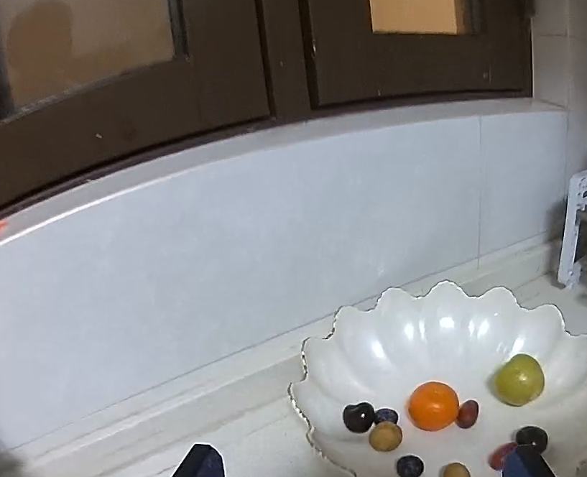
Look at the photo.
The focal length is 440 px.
From the camera's viewpoint, the farther of point (384, 110) and point (107, 307) is point (384, 110).
In camera coordinates, point (77, 275) has a depth of 34cm.
The distance between the lens and point (345, 90) is 46cm.
The z-distance from the camera to point (516, 404) is 35cm.
The direct distance between point (105, 303) and point (77, 275) works out to 4cm.
Along the camera's viewing axis, point (90, 235) is 34cm out.
